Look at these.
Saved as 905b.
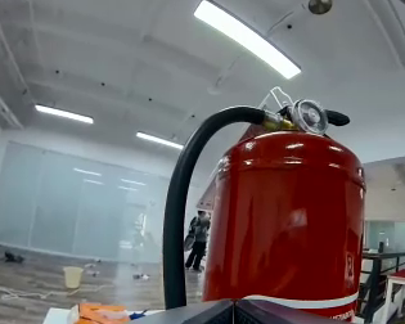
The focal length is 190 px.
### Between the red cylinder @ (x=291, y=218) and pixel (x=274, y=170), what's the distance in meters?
0.03

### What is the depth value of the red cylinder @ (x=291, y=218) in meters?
0.10

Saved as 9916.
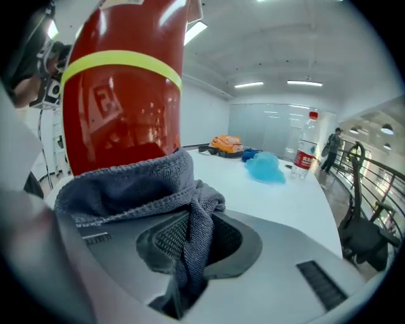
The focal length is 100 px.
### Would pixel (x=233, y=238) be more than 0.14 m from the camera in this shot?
No

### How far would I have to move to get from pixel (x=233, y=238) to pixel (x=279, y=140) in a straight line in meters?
4.90

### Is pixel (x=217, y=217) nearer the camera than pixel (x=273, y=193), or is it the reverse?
pixel (x=217, y=217)

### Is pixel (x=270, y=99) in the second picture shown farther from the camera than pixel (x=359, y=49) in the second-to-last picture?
Yes

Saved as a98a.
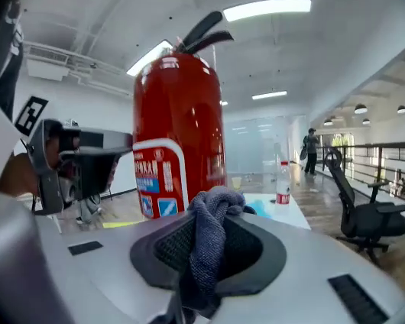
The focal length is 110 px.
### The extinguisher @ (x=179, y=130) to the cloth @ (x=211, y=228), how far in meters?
0.09

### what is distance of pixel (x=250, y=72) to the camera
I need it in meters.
3.11

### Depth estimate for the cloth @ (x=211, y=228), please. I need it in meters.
0.09

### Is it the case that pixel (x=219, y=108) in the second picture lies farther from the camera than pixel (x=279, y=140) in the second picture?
Yes

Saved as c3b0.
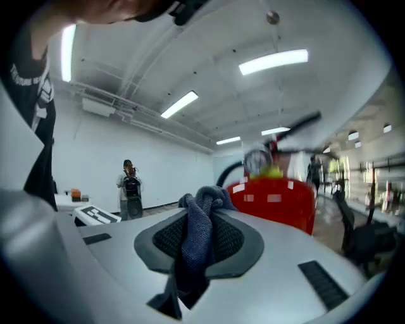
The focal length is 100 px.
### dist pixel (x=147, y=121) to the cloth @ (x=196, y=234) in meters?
3.75

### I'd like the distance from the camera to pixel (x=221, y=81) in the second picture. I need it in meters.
3.89

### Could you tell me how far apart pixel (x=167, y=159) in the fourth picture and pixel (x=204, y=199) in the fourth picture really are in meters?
4.05

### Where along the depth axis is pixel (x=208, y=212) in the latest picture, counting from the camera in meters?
0.09

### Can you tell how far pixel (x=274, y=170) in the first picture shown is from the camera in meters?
0.12

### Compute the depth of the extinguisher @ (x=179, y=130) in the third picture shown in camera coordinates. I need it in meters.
0.11

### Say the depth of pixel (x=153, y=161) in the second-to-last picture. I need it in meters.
0.11

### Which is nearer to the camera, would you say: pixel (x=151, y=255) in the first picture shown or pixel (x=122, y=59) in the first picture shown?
pixel (x=122, y=59) in the first picture shown

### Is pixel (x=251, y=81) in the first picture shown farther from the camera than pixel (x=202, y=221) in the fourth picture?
Yes

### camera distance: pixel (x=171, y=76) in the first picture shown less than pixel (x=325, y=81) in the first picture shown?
No

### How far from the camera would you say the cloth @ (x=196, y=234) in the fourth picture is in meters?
0.08

